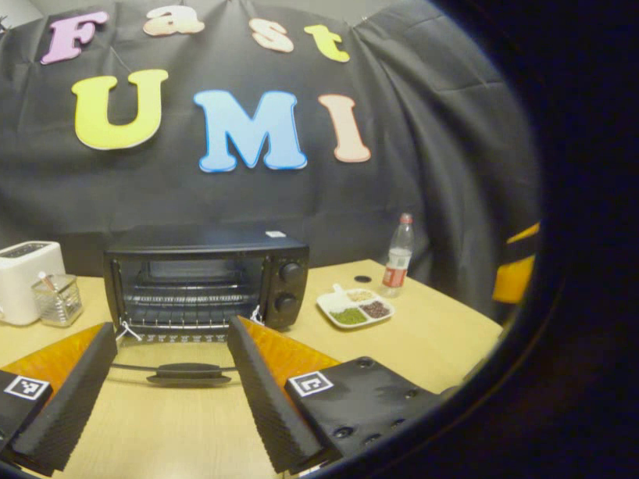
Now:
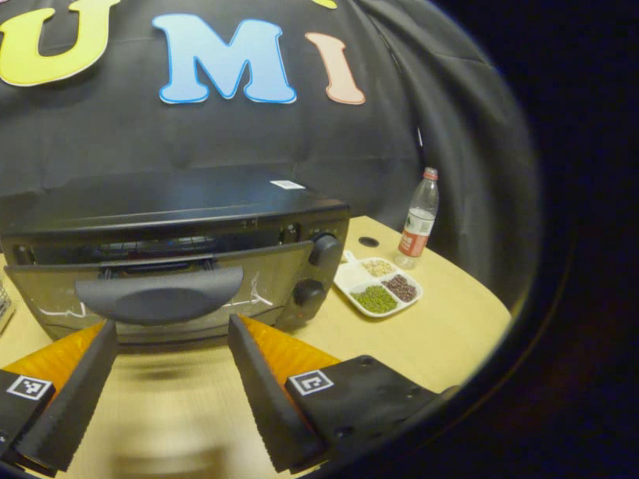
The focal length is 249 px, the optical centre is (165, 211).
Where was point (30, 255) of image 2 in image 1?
[118, 266]
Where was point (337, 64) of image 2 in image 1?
[345, 124]
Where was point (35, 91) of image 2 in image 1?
[106, 153]
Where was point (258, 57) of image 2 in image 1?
[276, 128]
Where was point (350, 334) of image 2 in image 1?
[323, 339]
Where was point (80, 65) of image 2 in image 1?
[141, 136]
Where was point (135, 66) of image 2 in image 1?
[181, 136]
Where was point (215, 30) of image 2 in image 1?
[242, 106]
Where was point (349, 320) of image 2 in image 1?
[325, 330]
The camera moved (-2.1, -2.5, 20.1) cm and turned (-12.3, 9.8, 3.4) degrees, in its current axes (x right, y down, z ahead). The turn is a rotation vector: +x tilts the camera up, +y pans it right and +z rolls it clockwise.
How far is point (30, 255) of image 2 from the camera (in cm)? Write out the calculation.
In image 1: (118, 266)
Lens distortion: too large to triangulate
Depth ≈ 22.3 cm
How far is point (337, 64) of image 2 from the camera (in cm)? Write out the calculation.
In image 1: (345, 124)
Lens distortion: too large to triangulate
Depth ≈ 53.2 cm
